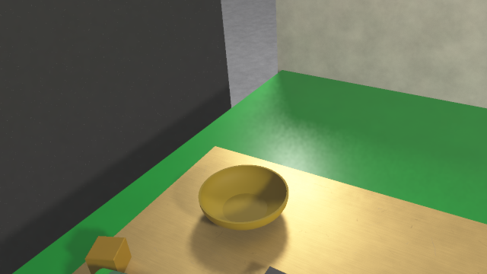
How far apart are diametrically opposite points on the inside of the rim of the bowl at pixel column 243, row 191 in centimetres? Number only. 12
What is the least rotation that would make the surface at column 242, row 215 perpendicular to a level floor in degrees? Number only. 90
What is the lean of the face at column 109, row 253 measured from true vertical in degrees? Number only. 90
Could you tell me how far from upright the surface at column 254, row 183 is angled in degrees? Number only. 55
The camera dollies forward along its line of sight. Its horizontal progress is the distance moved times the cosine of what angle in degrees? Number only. 32
